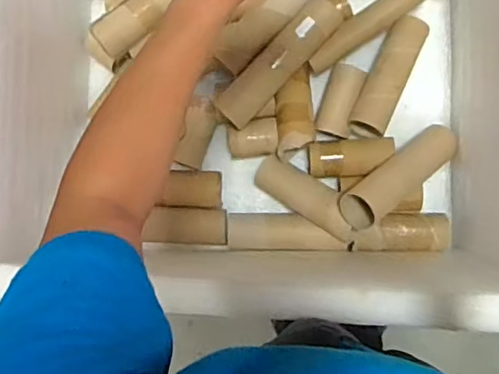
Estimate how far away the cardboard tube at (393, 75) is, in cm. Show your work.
Opposite edges: (415, 16), (362, 134)
Real size ≈ 27.9 cm
Size in the image = √((415 − 362)² + (134 − 16)²) = 129 px
Focal length ≈ 550 px
Distance from the camera = focal length × real size / size in the image = 550 × 27.9 / 129 = 119.0 cm
